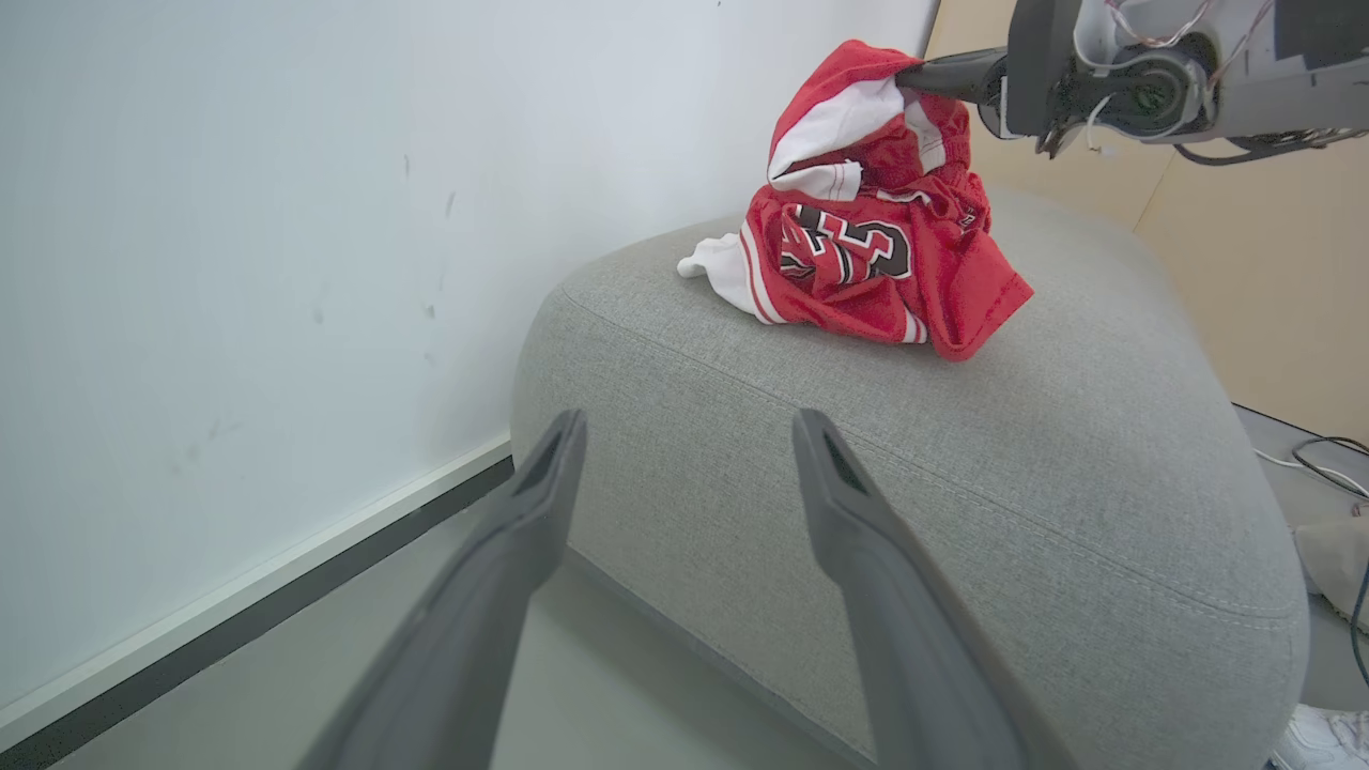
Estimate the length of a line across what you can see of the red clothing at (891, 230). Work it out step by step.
True span: about 18.3 cm
Edges: (770, 146), (1011, 314)
Apparent span = sqrt((1011 - 770)^2 + (314 - 146)^2) = 294 px
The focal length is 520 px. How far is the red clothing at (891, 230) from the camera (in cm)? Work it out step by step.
Depth = focal length * true span / apparent span = 520 * 18.3 / 294 = 32.4 cm
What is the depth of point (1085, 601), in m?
0.26
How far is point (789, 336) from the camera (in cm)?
34.8
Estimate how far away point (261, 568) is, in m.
0.42
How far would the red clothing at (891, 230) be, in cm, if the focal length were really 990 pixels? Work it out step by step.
Depth = focal length * true span / apparent span = 990 * 18.3 / 294 = 61.6 cm
